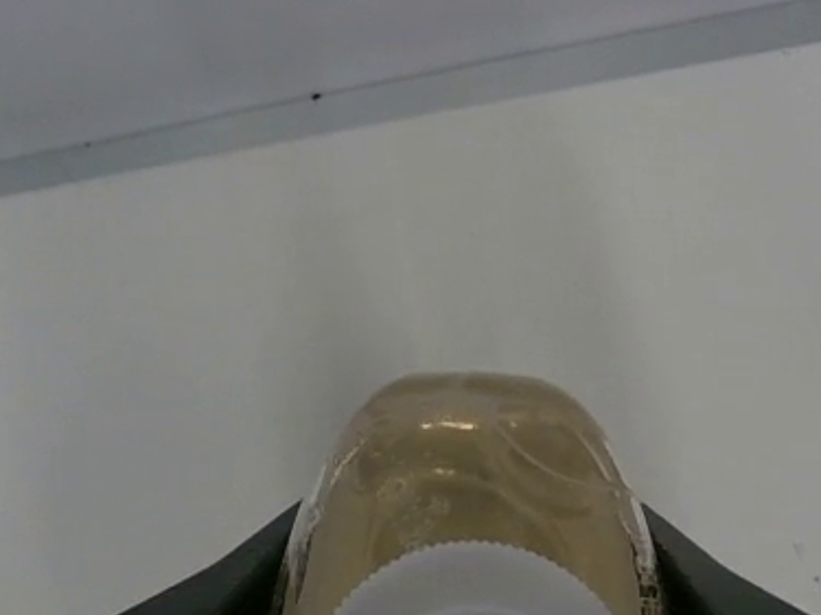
the white-capped bottle at pixel <469, 609> fingertip range ... 76 millimeters
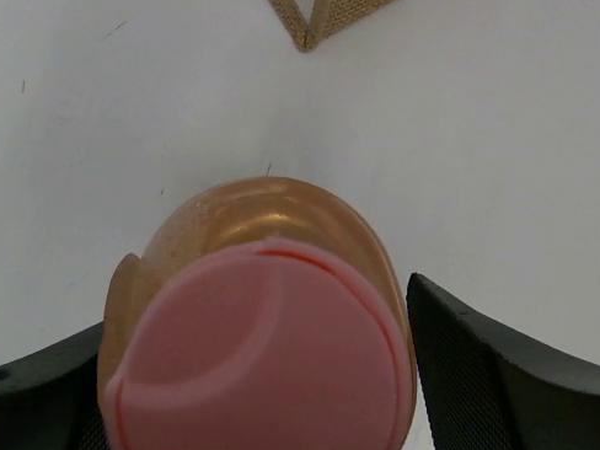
the pink cap at pixel <263, 362> fingertip range ... 78 millimeters
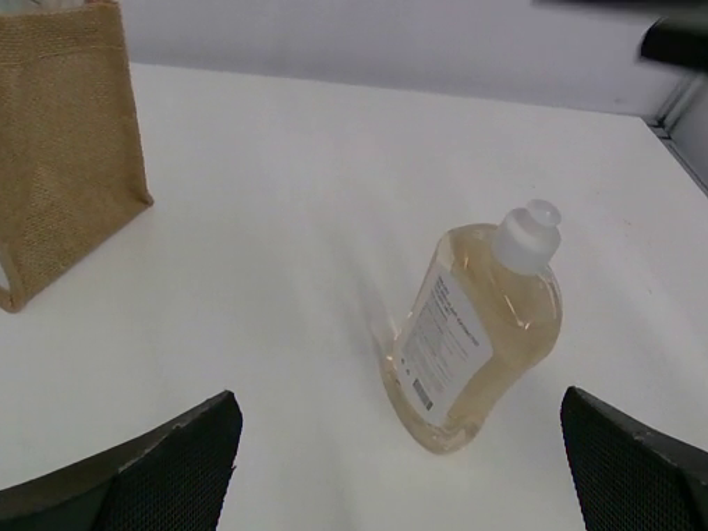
the amber bottle at pixel <478, 335> fingertip range ... 150 millimeters
